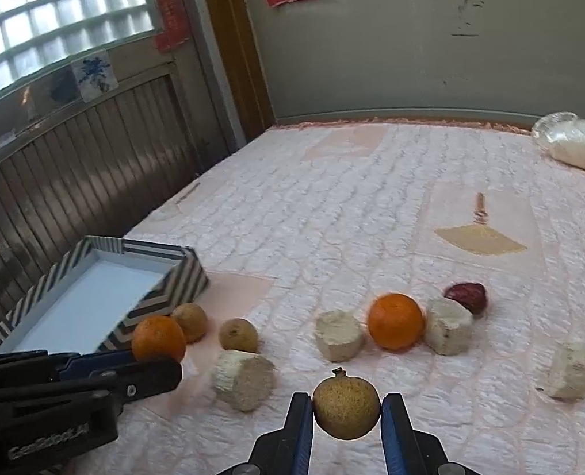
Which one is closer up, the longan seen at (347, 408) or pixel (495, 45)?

longan seen at (347, 408)

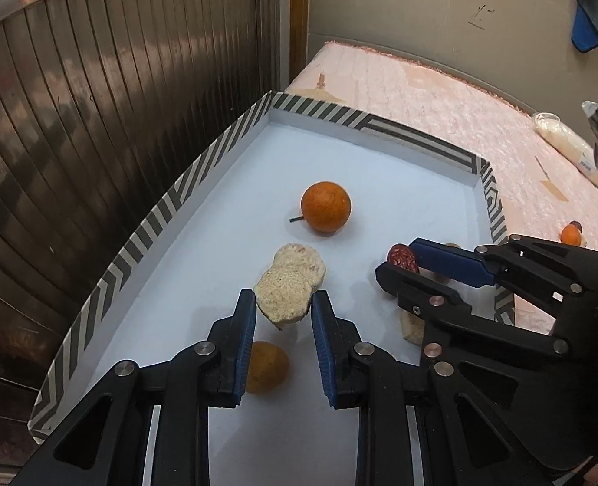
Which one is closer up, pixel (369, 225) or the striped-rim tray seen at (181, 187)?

striped-rim tray seen at (181, 187)

